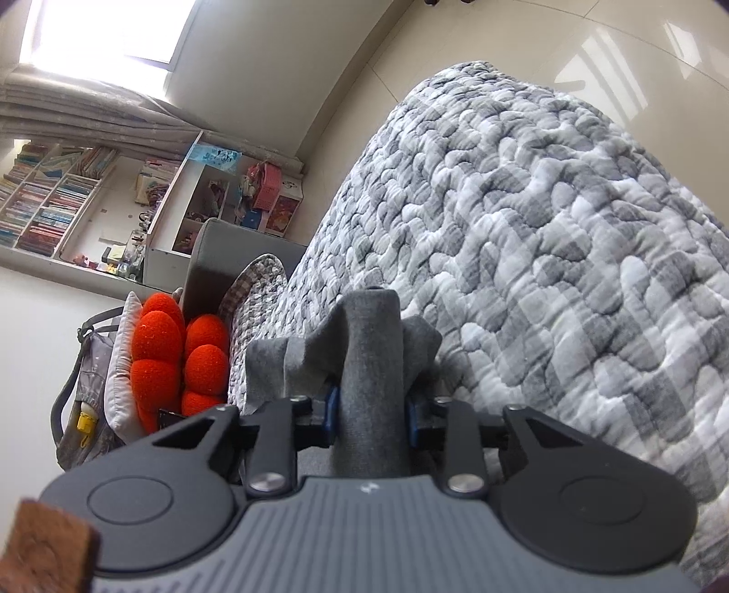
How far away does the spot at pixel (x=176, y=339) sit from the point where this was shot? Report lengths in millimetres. 671 mm.
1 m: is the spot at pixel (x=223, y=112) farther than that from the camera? Yep.
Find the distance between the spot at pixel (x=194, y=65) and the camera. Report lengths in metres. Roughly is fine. 1.40 m.
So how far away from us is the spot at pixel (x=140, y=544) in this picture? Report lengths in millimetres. 34 mm.
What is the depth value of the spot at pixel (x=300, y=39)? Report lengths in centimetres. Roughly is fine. 143 cm.
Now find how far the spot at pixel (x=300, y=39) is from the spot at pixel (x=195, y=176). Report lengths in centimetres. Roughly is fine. 95 cm.
